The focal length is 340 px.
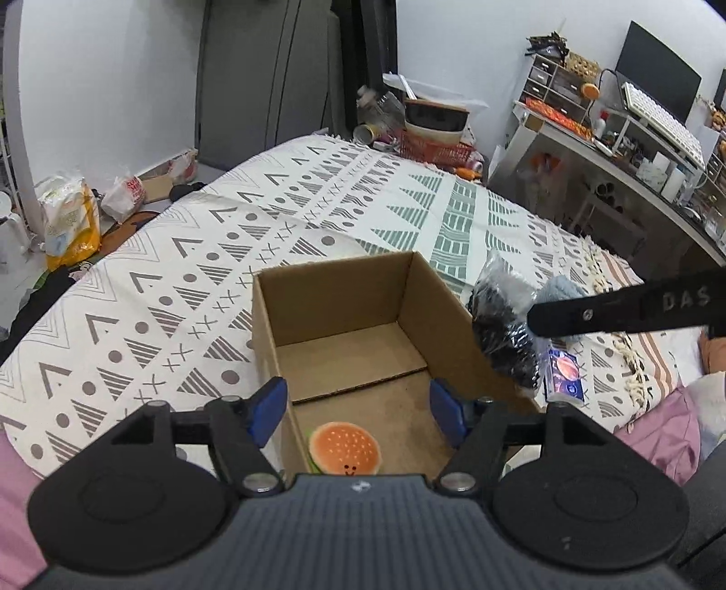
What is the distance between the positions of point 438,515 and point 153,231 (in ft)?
1.61

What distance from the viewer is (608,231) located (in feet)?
3.34

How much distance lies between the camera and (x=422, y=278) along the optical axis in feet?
1.02

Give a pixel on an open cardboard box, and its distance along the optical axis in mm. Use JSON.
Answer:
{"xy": [327, 300], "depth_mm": 312}

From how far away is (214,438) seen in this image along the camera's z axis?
7.5cm

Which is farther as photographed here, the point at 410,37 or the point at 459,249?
the point at 410,37

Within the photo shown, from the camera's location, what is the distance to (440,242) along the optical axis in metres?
0.52

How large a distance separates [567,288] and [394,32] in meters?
1.04

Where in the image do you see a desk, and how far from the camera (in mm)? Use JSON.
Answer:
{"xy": [590, 157], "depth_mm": 592}

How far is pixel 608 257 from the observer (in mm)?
647

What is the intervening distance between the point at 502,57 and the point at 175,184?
1395 millimetres

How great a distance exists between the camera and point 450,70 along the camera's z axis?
93.3 centimetres

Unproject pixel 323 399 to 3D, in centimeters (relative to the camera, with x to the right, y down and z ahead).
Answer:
(-3.2, 8.5, 29.0)

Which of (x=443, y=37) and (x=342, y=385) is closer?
(x=342, y=385)

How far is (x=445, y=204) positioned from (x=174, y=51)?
4.511ft

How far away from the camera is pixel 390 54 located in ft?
3.02

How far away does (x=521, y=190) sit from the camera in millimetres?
1003

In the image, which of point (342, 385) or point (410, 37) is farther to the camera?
point (410, 37)

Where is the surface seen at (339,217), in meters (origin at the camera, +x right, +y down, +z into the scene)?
(-0.032, -0.135, 0.521)

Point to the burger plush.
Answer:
(344,448)
